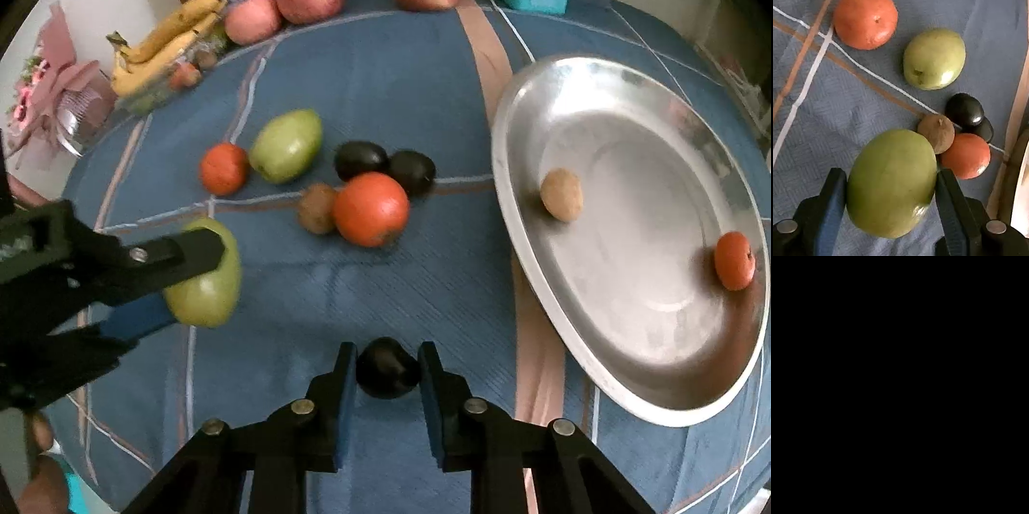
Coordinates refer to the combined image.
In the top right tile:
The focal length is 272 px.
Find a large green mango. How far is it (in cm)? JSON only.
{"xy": [892, 183], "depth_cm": 10.0}
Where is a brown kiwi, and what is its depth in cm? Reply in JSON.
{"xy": [936, 132], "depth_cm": 17.4}
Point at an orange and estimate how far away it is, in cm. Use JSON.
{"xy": [865, 19], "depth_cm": 14.0}
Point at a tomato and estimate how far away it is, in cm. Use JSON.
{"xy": [966, 155], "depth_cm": 17.8}
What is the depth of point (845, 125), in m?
0.157
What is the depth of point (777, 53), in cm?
13.6
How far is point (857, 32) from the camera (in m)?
0.143
